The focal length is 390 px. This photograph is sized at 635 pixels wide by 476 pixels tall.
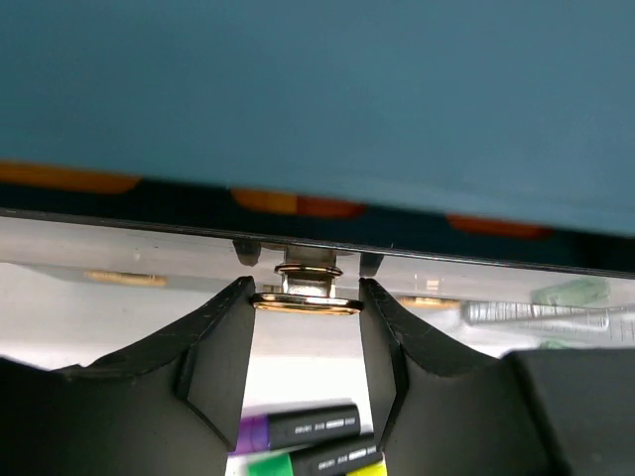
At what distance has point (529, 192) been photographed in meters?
0.12

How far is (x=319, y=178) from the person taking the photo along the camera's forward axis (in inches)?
4.37

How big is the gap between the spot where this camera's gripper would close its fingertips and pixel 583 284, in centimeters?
10.9

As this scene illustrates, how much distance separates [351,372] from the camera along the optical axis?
32.7cm

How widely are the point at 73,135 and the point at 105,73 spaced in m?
0.02

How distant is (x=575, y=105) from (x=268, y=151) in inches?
4.47

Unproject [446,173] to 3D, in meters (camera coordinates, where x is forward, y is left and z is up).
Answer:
(0.120, -0.039, 0.022)

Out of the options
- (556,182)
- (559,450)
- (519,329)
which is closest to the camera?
(559,450)

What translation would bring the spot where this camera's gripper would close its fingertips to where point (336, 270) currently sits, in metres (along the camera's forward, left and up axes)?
(-0.014, -0.012, 0.007)

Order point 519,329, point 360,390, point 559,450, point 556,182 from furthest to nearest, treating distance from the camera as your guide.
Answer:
point 519,329, point 360,390, point 556,182, point 559,450

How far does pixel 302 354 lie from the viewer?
0.32m

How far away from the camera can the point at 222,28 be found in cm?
11.9

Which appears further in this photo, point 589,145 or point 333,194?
point 589,145

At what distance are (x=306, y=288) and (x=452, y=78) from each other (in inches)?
3.43

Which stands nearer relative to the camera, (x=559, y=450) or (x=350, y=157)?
(x=559, y=450)

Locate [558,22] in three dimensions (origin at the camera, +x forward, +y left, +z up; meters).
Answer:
(0.149, -0.092, 0.086)

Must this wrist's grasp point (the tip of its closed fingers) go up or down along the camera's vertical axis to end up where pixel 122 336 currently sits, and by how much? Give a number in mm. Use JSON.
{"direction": "down", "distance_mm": 56}

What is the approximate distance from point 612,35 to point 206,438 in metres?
0.20

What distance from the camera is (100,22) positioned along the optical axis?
0.11 m

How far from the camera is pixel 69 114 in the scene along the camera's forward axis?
102 millimetres

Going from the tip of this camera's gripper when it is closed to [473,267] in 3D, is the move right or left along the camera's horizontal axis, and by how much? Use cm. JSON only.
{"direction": "right", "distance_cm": 5.7}

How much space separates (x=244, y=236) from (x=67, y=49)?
7.2 centimetres

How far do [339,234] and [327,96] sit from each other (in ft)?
0.14

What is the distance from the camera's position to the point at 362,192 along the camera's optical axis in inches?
4.43

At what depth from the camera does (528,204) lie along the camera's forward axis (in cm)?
12.3

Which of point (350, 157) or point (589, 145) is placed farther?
point (589, 145)

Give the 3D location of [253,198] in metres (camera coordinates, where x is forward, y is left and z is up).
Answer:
(0.115, 0.020, 0.013)
